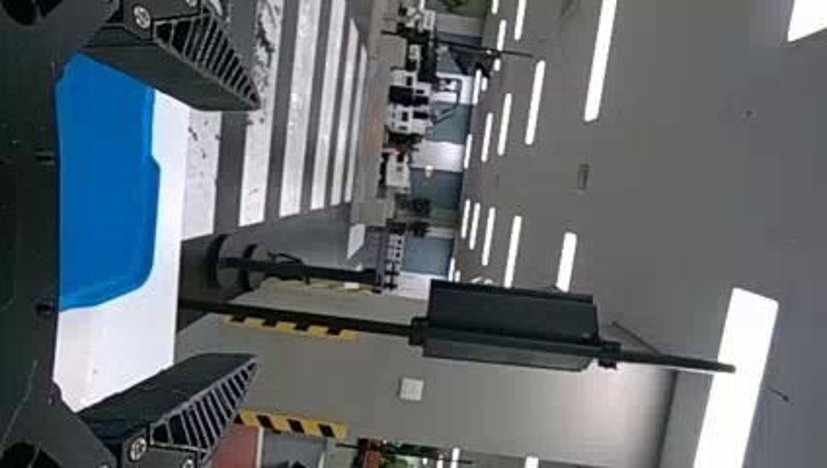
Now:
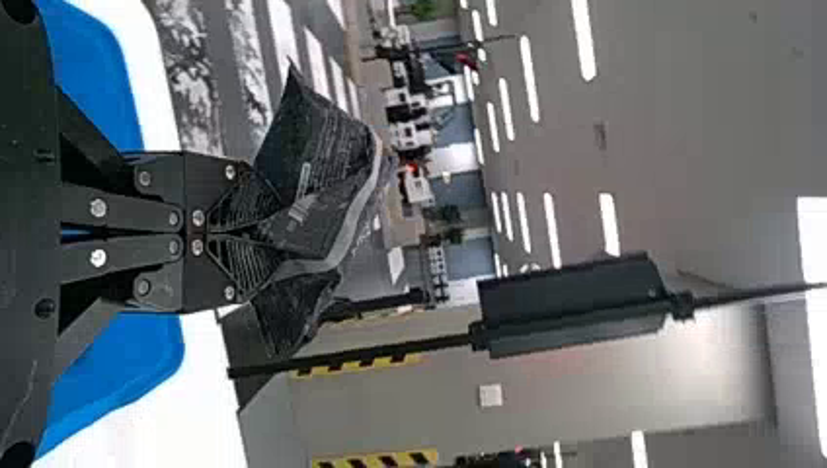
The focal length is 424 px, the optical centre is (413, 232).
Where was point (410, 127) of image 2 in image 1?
[408, 112]
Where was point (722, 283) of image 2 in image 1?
[649, 344]
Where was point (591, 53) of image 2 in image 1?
[599, 96]
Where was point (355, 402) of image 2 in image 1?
[280, 362]
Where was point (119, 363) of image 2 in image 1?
[85, 265]
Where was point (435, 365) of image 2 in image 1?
[368, 347]
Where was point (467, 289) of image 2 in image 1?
[415, 283]
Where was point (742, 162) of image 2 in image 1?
[698, 240]
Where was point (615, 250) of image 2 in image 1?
[565, 287]
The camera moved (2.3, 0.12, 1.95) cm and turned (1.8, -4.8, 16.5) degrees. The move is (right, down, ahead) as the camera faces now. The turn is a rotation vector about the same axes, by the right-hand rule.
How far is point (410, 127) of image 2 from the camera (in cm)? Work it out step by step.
Match in image 1: (408, 112)
Lens distortion: small
Without the rotation = (408, 112) rotated by (-1.8, 4.8, -16.5) degrees = (411, 127)
Parallax in x = 411 - 410 = 1 px, too small to triangulate
Depth by eye ≈ 936.0 cm
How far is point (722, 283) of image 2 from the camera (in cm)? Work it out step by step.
Match in image 1: (649, 344)
Lens distortion: small
Without the rotation = (649, 344) rotated by (-1.8, 4.8, -16.5) degrees = (725, 283)
Parallax in x = 725 - 722 = 3 px, too small to triangulate
Depth by eye ≈ 258.0 cm
